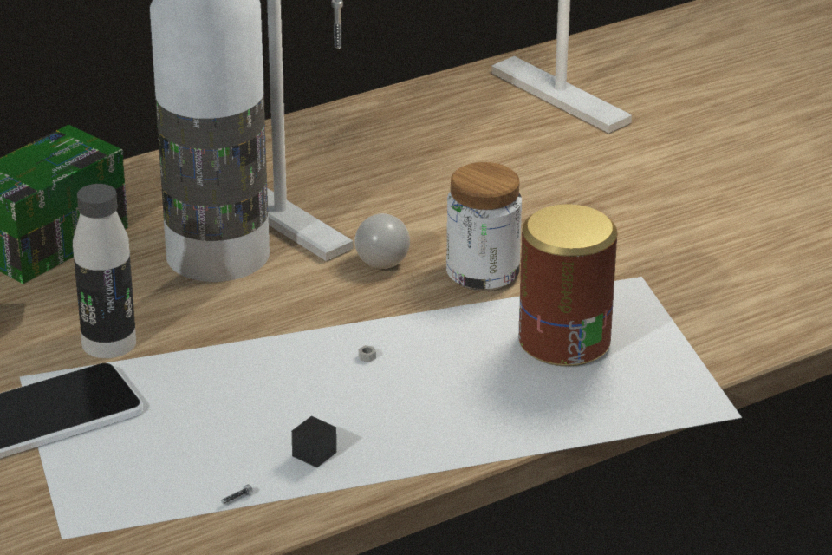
Question: Estimate, in the real 3D scene, the distance from the bottle at (103, 275) to the nut at (367, 353). Give it in cm. Format: JSON
Answer: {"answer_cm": 22}

Question: how far is it the box at (51, 198) to the can at (567, 284)
Give it in cm. Format: JSON
Answer: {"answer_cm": 45}

Question: Tell me the distance from the viewpoint to the box at (51, 198). Give it in cm. Format: JSON
Answer: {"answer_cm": 187}

Question: i need the depth for the nut at (367, 353)
Give it in cm. Format: JSON
Answer: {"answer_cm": 179}

